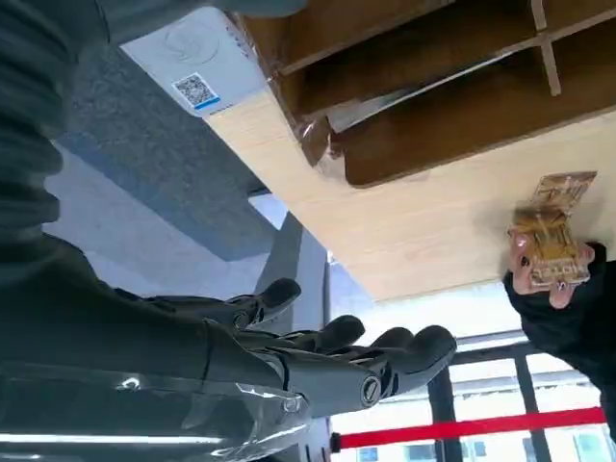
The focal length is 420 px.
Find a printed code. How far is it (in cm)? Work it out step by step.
Position in the image: (192, 87)
Opposite edges: (184, 78), (207, 105)
Span in the image = sqrt((207 - 184)^2 + (105 - 78)^2) = 35 px
Physical span ≈ 2.3 cm
Depth = focal length * physical span / span in the image = 420 * 2.3 / 35 = 27.6 cm
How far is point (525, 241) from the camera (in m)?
0.459
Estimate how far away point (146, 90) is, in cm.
118.9
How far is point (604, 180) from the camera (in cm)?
42.3
